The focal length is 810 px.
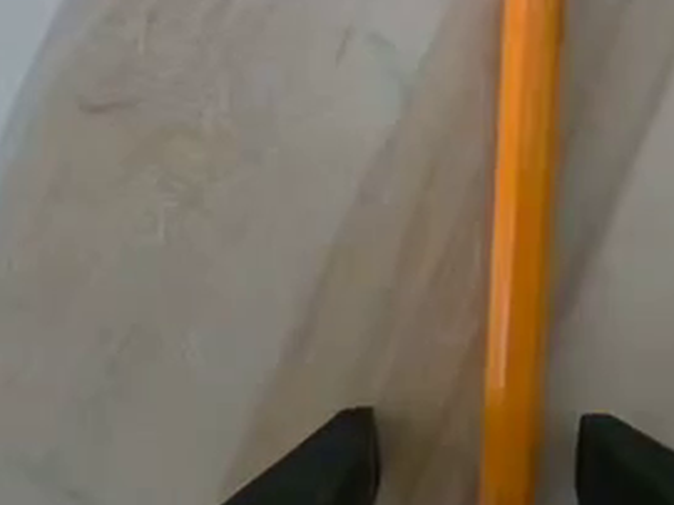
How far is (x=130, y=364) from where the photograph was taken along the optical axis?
4.01 inches

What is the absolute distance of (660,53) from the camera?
0.10m

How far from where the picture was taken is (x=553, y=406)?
0.10 meters

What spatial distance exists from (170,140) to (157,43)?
0.01m

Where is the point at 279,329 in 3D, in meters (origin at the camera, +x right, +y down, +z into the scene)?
(-0.007, 0.010, 0.102)

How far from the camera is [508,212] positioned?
96 millimetres

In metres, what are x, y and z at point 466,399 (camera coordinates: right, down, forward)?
(0.017, 0.019, 0.102)

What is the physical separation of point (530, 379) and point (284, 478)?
0.03 metres

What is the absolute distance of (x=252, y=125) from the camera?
10.0cm

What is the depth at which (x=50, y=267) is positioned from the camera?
9.9 cm

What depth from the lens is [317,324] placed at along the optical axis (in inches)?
4.01

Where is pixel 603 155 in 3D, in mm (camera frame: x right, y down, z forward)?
(34, -12, 100)

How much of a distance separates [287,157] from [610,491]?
2.15 inches

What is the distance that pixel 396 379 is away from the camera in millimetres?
102

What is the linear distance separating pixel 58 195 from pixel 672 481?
0.08m

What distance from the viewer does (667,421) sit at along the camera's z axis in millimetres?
102
